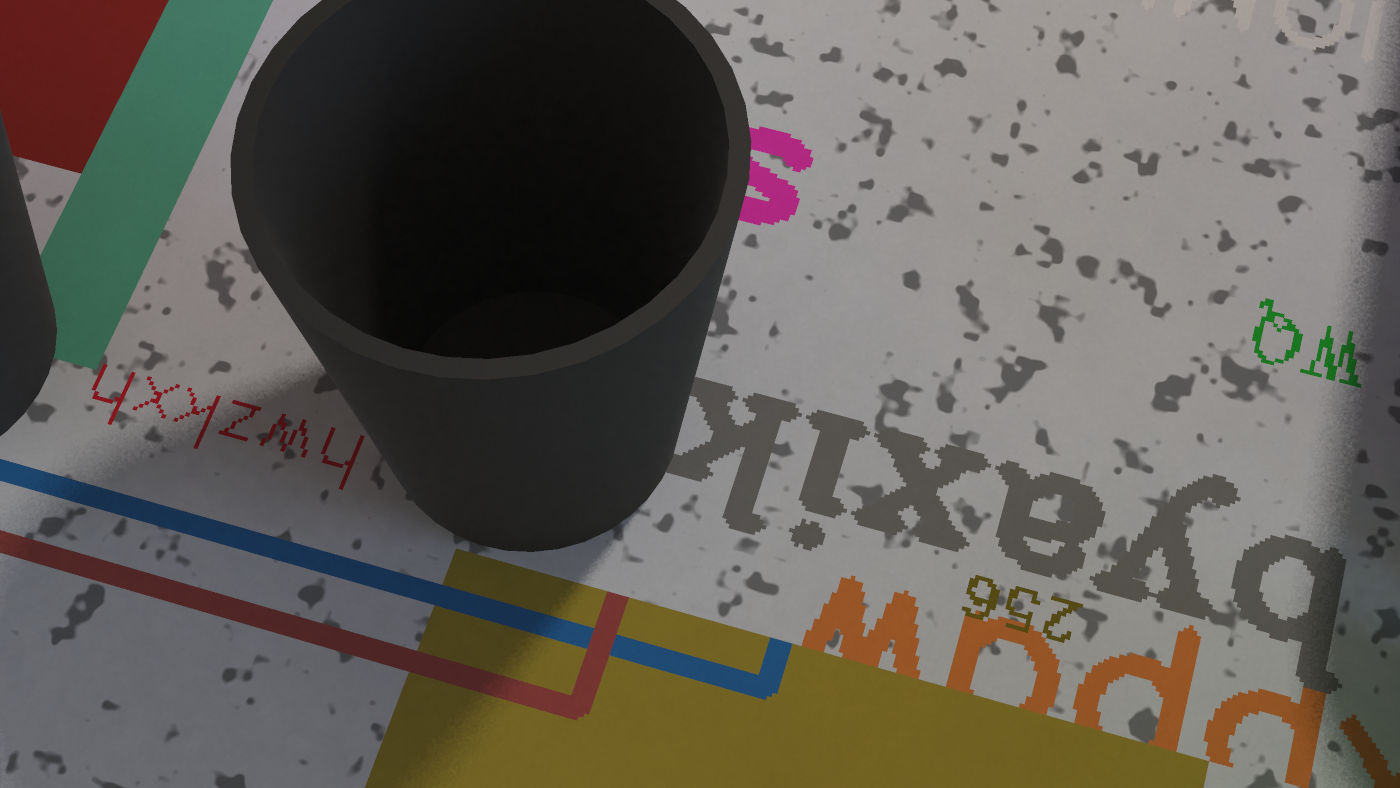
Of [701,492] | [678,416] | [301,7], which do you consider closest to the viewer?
[678,416]

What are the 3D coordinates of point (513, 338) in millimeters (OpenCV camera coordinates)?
(-31, -9, 383)

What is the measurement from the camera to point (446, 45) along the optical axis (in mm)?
336

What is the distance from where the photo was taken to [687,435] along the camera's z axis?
1.244 ft

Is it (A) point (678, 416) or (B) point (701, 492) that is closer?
(A) point (678, 416)

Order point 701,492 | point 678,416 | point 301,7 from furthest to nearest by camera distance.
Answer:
1. point 301,7
2. point 701,492
3. point 678,416

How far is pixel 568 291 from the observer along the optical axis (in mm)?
386

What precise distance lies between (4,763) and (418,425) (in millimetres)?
95

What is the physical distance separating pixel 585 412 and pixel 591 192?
0.199ft

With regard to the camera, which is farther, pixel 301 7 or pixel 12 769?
pixel 301 7

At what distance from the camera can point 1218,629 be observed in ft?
1.192

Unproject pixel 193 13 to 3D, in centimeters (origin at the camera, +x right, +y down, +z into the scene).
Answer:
(-9.3, -7.0, 41.9)

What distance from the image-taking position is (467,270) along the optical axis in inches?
14.89

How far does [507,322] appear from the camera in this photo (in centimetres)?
38.5

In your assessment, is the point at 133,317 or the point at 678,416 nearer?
the point at 678,416

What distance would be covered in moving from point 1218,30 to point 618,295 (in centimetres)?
12.5

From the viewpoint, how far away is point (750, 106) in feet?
1.342

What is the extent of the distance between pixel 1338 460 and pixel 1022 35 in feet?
0.321

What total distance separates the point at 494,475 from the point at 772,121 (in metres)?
0.106

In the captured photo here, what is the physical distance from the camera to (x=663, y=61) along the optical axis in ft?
1.070

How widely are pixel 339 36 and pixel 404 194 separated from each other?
0.038m

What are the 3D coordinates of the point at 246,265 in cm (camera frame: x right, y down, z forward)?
(-7.9, -2.2, 39.4)

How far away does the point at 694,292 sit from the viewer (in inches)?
11.80
